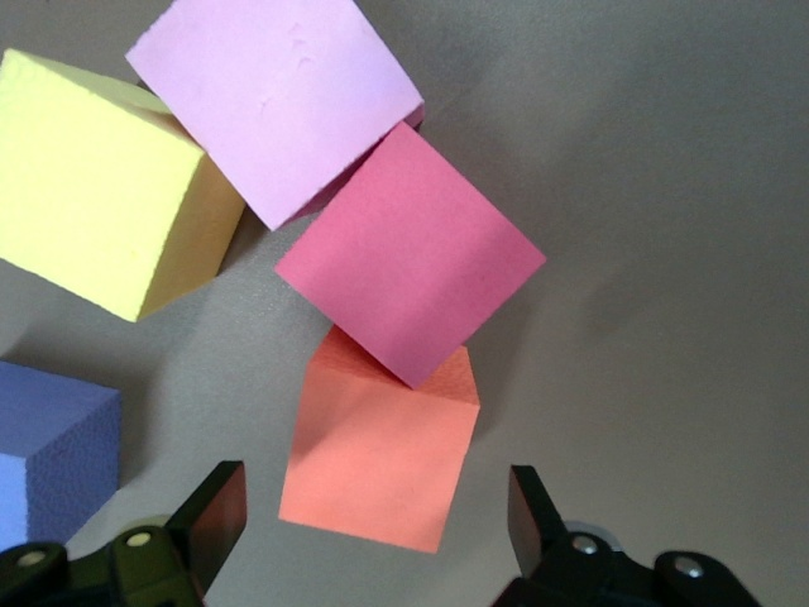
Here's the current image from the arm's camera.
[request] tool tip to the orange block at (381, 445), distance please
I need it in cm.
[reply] about 1.6 centimeters
